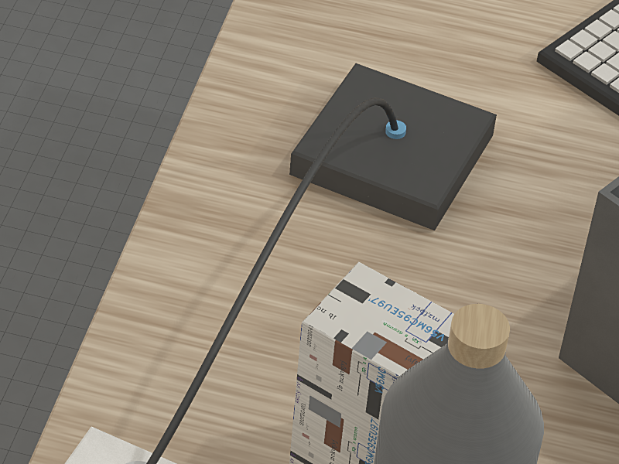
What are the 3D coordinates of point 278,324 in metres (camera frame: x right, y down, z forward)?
(-0.022, 0.066, 1.400)

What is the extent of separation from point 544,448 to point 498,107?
0.337 m

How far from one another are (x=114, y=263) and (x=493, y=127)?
937mm

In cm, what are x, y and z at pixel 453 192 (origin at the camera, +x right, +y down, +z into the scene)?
(10.8, -2.9, 148.0)

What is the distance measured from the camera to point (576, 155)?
1.536 meters

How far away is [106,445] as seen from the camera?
4.065 feet

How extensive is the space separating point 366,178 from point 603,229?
239 millimetres

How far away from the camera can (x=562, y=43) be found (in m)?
1.600

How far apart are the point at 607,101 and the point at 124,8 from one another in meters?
1.252

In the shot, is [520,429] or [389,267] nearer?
[520,429]

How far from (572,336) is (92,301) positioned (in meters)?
1.064

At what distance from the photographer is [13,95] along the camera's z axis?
257.0 centimetres

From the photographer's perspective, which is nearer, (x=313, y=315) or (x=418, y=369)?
(x=418, y=369)

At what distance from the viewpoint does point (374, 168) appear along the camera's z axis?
1474 mm

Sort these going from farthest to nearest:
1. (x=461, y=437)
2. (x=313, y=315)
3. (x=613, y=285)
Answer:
1. (x=613, y=285)
2. (x=313, y=315)
3. (x=461, y=437)

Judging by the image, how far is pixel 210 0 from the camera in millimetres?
2724

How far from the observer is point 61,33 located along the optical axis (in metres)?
2.658

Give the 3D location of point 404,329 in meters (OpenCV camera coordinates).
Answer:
(0.058, 0.059, 1.198)

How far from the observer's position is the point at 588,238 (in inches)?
51.24

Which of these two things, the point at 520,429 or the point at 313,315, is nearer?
the point at 520,429

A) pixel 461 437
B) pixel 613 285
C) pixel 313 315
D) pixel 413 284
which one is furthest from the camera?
pixel 413 284

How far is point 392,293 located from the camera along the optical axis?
121.7 cm

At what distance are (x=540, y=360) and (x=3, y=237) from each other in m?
1.144
